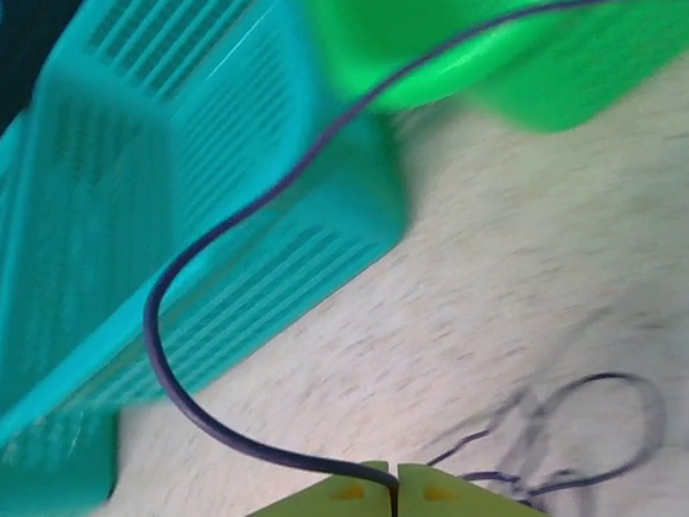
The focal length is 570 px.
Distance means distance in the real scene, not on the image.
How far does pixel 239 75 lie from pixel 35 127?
0.513 ft

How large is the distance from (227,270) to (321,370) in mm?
87

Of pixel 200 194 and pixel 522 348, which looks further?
pixel 200 194

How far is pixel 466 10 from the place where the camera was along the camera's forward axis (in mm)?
304

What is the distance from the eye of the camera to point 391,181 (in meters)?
0.28

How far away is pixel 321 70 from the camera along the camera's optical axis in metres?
0.20

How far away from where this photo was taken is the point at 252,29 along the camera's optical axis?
476 millimetres

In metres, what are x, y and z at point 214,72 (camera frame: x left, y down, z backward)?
(0.110, -0.158, -0.500)

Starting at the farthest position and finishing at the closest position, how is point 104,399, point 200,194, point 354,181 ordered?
point 200,194
point 104,399
point 354,181

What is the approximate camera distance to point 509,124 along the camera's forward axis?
26.3cm

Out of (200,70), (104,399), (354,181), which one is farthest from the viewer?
(200,70)

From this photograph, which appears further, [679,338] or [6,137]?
[6,137]

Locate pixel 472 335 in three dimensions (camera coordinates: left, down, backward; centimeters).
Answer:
(-5.4, 3.3, -23.7)

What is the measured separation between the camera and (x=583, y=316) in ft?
0.68

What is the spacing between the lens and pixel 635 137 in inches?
8.49

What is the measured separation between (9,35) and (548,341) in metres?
0.52

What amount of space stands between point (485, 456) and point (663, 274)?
0.308 feet

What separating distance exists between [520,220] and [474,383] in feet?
0.24

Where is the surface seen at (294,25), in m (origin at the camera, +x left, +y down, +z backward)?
(0.017, -0.084, -0.209)

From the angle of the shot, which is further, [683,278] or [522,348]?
[522,348]

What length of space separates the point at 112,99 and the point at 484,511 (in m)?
0.51

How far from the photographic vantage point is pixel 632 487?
0.17 metres

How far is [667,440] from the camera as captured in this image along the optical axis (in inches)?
6.76
